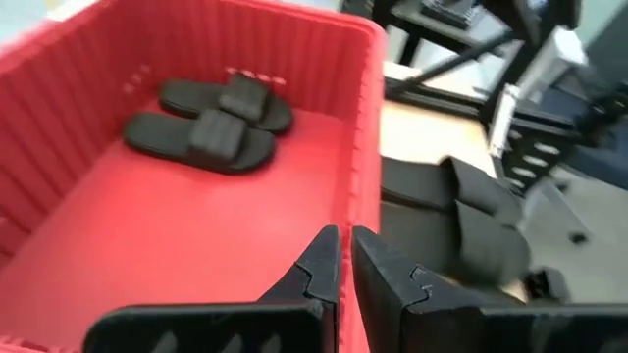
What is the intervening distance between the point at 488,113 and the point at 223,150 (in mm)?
626

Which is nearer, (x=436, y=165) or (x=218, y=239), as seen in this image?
(x=218, y=239)

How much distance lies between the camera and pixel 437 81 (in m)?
0.84

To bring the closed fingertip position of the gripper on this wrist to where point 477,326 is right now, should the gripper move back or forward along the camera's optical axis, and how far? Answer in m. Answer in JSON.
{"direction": "back", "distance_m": 0.071}

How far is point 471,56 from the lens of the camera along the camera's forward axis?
670 mm

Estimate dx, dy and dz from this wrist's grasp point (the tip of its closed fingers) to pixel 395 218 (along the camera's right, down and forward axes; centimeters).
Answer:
(11.5, 4.1, 39.2)

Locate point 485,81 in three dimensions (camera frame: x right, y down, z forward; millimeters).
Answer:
(467, -272, 873)

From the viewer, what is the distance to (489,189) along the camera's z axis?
0.53 meters

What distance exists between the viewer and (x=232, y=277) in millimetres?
417

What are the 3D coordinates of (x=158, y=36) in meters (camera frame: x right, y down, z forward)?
(-0.287, -0.260, 0.572)

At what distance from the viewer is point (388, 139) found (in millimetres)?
677

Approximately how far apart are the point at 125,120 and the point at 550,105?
178.0cm

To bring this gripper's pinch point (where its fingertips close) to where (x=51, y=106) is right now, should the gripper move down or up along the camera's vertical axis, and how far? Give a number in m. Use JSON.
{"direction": "up", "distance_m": 0.113}

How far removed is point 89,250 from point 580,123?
104.1cm

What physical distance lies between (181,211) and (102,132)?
0.19 metres

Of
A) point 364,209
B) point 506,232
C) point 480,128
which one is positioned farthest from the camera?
point 480,128

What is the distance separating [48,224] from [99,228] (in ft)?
0.21

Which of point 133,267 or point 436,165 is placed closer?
point 133,267

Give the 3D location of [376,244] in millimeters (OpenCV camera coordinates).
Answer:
(16, 18, 88)

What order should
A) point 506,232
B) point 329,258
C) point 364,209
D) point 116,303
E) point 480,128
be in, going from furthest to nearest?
point 480,128 → point 506,232 → point 116,303 → point 364,209 → point 329,258

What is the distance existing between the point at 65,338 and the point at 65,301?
0.143 ft

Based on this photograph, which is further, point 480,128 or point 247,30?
point 480,128

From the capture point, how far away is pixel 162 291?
39.4 cm

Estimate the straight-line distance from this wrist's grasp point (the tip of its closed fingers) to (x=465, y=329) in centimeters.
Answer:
6.9

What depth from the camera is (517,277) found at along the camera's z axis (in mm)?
460

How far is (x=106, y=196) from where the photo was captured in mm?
464

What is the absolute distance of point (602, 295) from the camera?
1.51 metres
